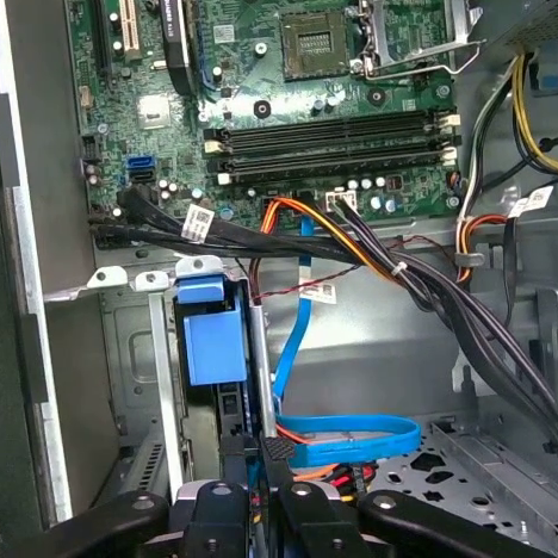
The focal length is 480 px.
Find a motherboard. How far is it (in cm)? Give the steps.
Position in the image: (227, 98)
Edges: (78, 106), (453, 106)
Size in the image = 453 - 78 = 375 px
Physical size ~ 24.9 cm
Depth = focal length * physical size / size in the image = 480 * 24.9 / 375 = 31.9 cm
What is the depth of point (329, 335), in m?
0.34
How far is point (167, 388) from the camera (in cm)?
18.1
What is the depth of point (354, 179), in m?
0.31
